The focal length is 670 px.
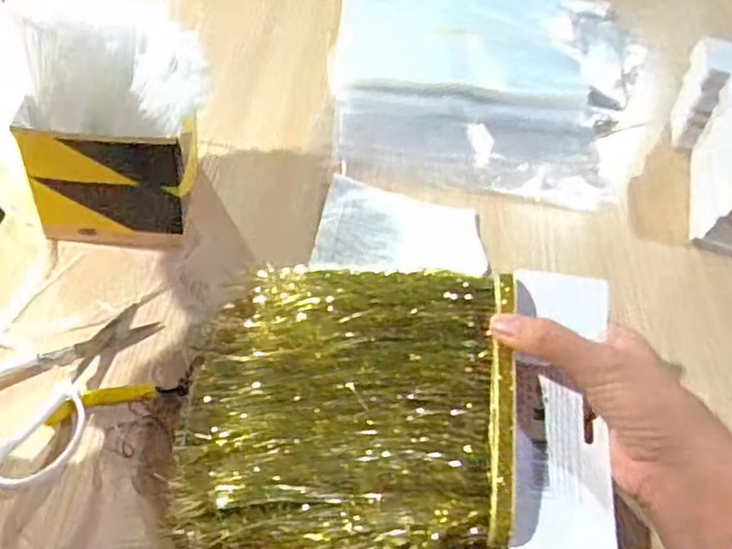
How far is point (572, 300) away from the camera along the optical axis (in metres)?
0.430

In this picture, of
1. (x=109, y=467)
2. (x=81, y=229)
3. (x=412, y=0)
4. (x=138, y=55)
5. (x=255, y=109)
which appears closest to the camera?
(x=109, y=467)

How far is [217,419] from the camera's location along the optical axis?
0.357 m

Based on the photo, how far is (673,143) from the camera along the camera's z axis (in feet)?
2.155

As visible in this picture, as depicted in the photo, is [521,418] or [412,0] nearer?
[521,418]

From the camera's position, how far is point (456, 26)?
2.502ft

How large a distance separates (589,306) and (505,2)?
1.619ft

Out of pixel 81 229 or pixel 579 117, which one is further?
pixel 579 117

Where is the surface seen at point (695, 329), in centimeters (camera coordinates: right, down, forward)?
(23.8, 4.0, 51.6)

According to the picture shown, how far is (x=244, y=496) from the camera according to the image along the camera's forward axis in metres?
0.326

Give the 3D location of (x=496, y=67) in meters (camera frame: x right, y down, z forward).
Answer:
(0.131, -0.210, 0.704)

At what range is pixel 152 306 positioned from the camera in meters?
0.440

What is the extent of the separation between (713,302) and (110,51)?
46.3 centimetres

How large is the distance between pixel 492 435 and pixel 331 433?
8.6cm

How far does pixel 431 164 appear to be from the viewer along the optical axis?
0.583 metres

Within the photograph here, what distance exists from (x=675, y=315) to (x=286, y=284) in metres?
0.298

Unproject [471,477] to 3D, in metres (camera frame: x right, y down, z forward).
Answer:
(0.054, 0.106, 0.353)

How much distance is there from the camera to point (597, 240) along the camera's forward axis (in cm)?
55.2

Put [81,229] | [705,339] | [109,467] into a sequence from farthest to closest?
[705,339] → [81,229] → [109,467]

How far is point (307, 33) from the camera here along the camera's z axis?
2.289ft

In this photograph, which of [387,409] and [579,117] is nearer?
[387,409]

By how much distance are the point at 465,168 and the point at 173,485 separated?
1.203 feet

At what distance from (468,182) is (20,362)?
374 millimetres
